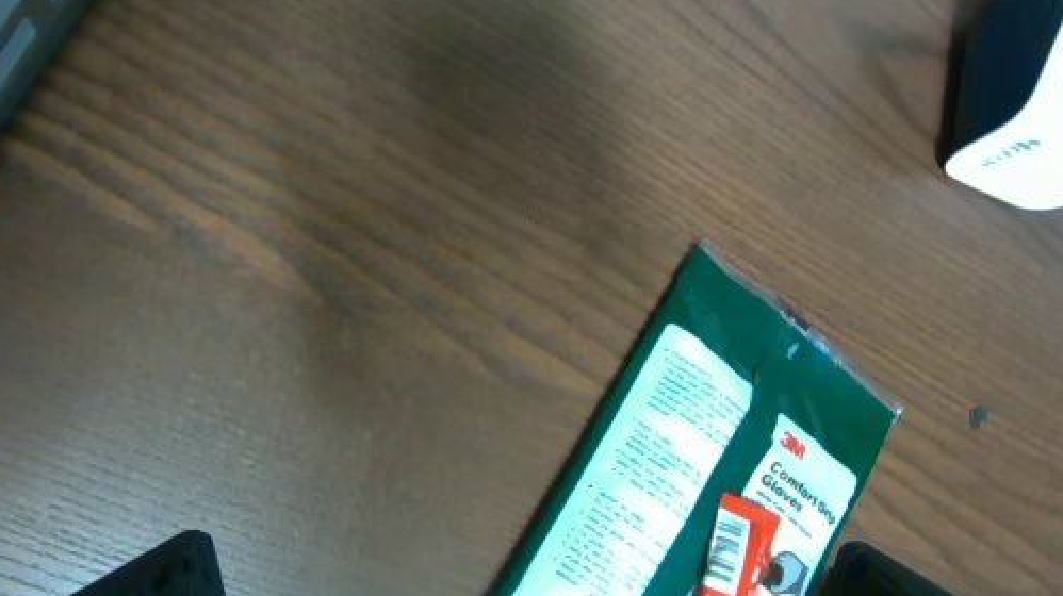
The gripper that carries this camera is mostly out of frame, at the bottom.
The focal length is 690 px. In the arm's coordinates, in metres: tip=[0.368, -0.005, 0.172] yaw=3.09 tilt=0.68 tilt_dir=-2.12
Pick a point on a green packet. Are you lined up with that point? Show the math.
Green packet: at (742, 411)
Where the gripper would land if lowered vertically: (351, 478)
Offset right in the picture ~ 0.168 m
Offset up in the picture ~ 0.029 m
Picture right, in the arm's axes = (cos(yaw), sin(yaw)) = (cos(3.09), sin(3.09)) = (-0.999, 0.052)
Picture up, in the arm's axes = (-sin(yaw), cos(yaw)) = (-0.052, -0.999)
Move = offset right * picture right + offset up * picture up = 0.168 * (-0.999, 0.052) + 0.029 * (-0.052, -0.999) = (-0.169, -0.020) m
Goal = tip + move = (0.368, -0.005) + (-0.169, -0.020) = (0.199, -0.025) m
Distance to move = sqrt((-0.169)**2 + (-0.020)**2) = 0.170 m
Lined up (within 0.02 m)? 0.170 >= 0.02, so no
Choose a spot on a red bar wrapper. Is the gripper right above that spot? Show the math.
Red bar wrapper: at (746, 524)
Where the gripper would land if lowered vertically: (351, 478)
Offset right in the picture ~ 0.166 m
Offset up in the picture ~ -0.020 m
Picture right, in the arm's axes = (cos(yaw), sin(yaw)) = (cos(3.09), sin(3.09)) = (-0.999, 0.052)
Picture up, in the arm's axes = (-sin(yaw), cos(yaw)) = (-0.052, -0.999)
Move = offset right * picture right + offset up * picture up = 0.166 * (-0.999, 0.052) + (-0.020) * (-0.052, -0.999) = (-0.165, 0.029) m
Goal = tip + move = (0.368, -0.005) + (-0.165, 0.029) = (0.203, 0.024) m
Distance to move = sqrt((-0.165)**2 + 0.029**2) = 0.168 m
Lined up (within 0.02 m)? 0.168 >= 0.02, so no
